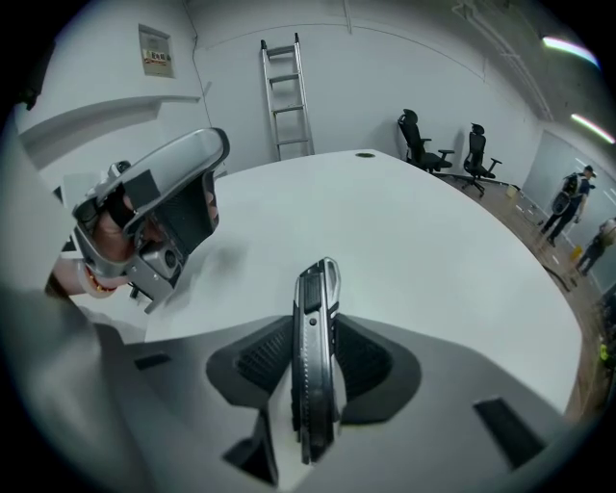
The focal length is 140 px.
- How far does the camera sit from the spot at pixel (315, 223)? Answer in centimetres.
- Roughly 20.0 centimetres.
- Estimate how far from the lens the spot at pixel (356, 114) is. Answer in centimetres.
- Its depth is about 141.2 centimetres.
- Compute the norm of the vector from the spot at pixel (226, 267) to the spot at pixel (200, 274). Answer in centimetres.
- 3.9 centimetres or so.
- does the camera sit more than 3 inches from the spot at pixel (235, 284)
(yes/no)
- Yes.
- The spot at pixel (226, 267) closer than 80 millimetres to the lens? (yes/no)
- No.
